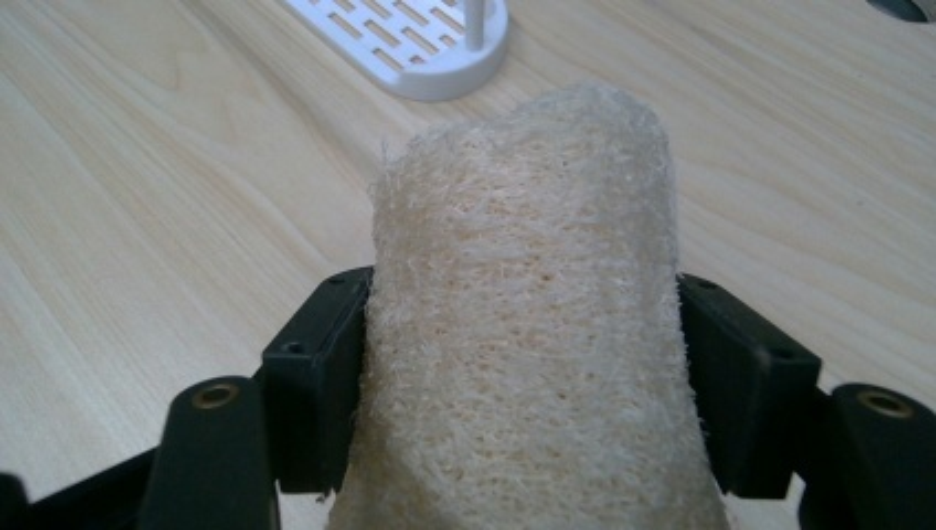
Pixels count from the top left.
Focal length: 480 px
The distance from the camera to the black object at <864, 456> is 6.7 cm.
